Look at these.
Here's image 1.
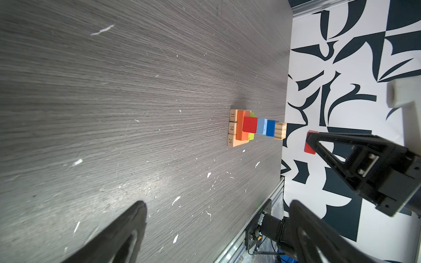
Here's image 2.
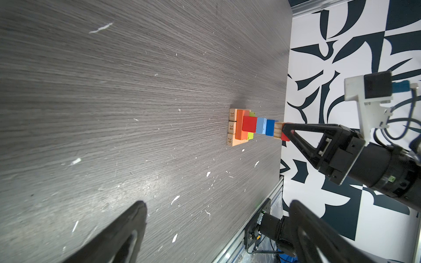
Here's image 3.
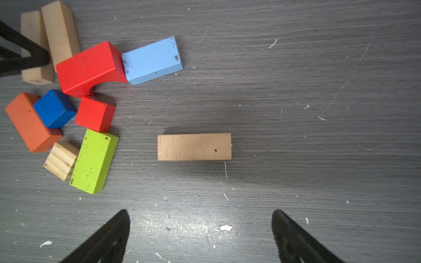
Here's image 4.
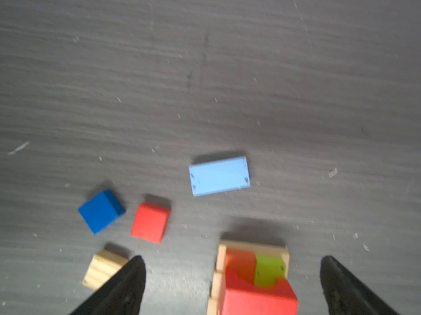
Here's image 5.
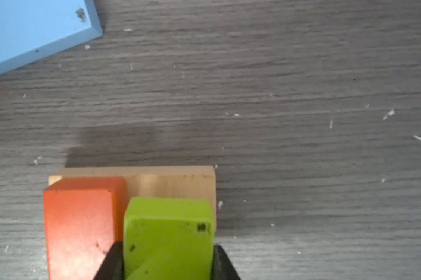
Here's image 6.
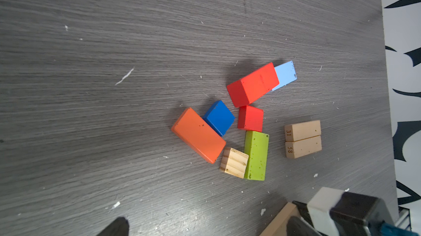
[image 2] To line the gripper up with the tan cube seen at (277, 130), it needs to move one hundred eighteen millimetres to the right.
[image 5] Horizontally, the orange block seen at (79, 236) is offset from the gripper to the left.
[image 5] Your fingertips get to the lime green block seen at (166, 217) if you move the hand three millimetres to the left, twenty-three millimetres up and four millimetres back.
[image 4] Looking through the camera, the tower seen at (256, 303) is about one hundred fifty-six millimetres away.
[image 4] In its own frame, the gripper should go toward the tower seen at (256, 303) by eighteen millimetres to the right and eighty-five millimetres down.
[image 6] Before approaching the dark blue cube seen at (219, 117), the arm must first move twenty millimetres to the right and eighteen millimetres up.
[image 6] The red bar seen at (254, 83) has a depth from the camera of one hundred ninety-seven millimetres.
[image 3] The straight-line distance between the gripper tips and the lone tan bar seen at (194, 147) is sixty-three millimetres.
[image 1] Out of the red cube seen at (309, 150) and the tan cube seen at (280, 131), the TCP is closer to the red cube.
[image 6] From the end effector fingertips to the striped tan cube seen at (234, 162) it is one hundred fifteen millimetres.
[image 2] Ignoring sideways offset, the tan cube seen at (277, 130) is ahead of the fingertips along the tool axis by one hundred seventy-five millimetres.
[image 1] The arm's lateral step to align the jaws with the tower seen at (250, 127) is seventy-five millimetres to the right.
